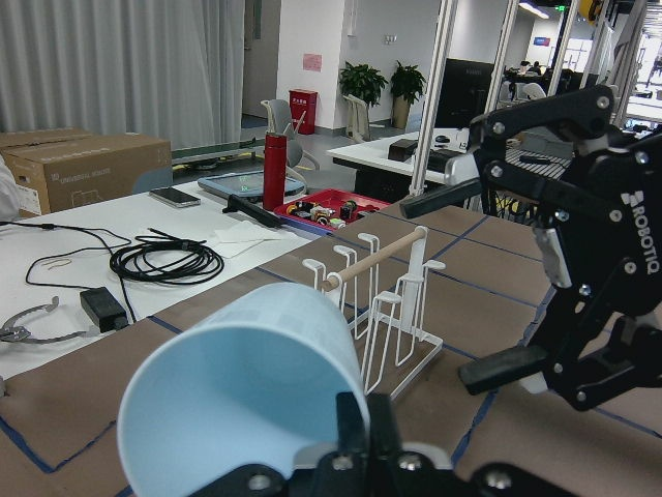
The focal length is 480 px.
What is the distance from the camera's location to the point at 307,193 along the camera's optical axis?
5.207ft

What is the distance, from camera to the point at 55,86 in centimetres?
327.5

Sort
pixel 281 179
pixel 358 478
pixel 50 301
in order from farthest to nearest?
pixel 281 179, pixel 50 301, pixel 358 478

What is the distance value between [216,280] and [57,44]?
10.101 feet

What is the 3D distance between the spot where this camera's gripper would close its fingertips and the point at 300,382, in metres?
0.065

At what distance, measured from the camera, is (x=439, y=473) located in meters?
0.112

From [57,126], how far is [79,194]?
962mm

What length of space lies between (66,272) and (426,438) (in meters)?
0.791

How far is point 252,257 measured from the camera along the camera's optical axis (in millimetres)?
1126

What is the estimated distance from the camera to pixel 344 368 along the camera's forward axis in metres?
0.146

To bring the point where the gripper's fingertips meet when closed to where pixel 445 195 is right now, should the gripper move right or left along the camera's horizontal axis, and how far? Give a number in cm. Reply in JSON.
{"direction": "right", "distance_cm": 3.9}

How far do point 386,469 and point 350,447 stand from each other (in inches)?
0.47

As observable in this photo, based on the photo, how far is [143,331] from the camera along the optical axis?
2.259 ft

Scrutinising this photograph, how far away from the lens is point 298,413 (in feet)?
0.690

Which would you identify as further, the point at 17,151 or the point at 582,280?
the point at 17,151

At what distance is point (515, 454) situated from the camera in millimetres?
549

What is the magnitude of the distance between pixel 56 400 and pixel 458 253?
0.817 m

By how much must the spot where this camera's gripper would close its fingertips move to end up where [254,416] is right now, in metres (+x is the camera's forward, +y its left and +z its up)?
(0.050, 0.047, -0.015)

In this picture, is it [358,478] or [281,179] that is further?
[281,179]

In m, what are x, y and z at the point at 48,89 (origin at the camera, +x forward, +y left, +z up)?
(3.242, 1.935, 1.091)

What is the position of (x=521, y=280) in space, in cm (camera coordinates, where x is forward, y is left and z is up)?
(98.4, -38.6, -6.1)

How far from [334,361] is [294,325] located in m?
0.019

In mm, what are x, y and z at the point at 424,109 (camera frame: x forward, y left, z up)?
(1337, -253, 393)

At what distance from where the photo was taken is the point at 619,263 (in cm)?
21.6

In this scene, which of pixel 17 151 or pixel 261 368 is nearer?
pixel 261 368

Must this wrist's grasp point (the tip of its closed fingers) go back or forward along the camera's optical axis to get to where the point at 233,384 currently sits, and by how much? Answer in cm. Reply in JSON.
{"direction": "forward", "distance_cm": 5.2}

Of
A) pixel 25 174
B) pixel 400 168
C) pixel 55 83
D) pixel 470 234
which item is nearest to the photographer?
pixel 470 234
